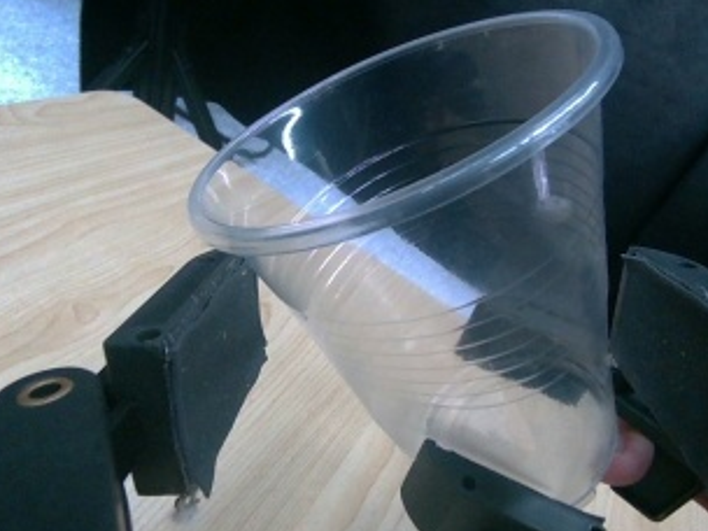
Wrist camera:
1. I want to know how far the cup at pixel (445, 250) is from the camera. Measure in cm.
6.6 cm
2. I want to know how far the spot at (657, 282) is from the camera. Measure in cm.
8.1 cm
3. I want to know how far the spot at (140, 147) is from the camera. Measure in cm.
40.0 cm
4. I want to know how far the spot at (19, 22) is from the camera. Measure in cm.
172.1 cm
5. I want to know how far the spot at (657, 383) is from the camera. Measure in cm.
8.2 cm
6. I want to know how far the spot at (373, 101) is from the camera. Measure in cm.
11.6 cm
